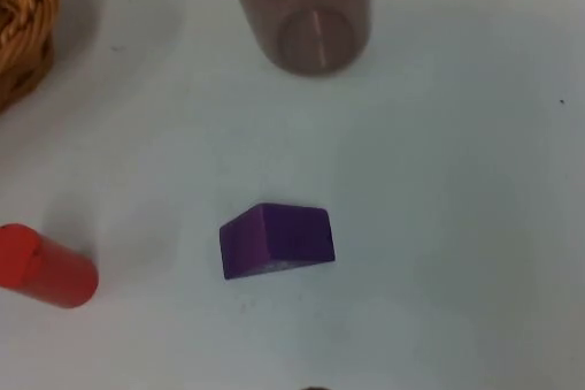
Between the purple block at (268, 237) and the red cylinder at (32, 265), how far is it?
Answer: 103 mm
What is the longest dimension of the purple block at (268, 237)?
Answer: 57 mm
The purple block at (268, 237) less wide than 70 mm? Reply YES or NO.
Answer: YES
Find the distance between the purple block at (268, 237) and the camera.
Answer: 336 mm
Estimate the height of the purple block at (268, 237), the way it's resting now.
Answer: 32 mm
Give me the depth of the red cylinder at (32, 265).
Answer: 311 mm
